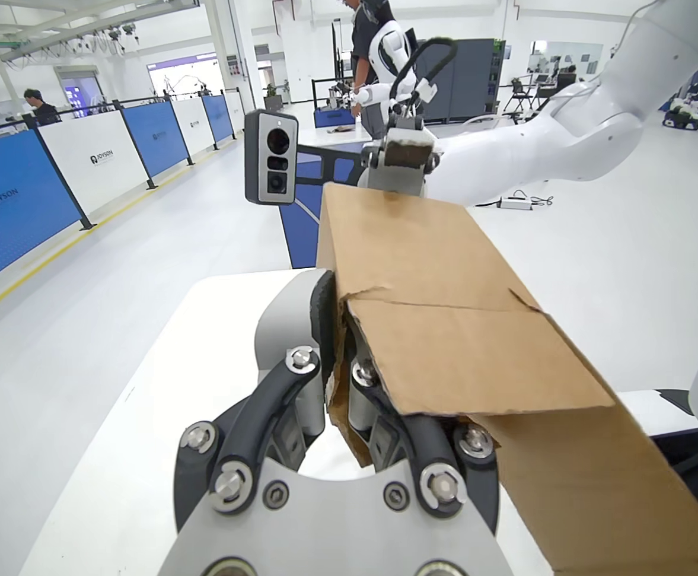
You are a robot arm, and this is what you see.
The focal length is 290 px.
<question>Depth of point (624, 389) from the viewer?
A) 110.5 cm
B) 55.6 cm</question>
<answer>A)</answer>
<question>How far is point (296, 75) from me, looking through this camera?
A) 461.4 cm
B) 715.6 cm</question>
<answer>B)</answer>
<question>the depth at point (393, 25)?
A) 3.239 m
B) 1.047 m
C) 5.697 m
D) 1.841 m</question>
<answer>D)</answer>
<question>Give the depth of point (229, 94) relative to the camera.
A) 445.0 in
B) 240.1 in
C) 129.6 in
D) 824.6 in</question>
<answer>B)</answer>
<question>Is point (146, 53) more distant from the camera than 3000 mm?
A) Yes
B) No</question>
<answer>A)</answer>
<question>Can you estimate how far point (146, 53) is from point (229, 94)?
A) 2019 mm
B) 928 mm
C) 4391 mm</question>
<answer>A)</answer>
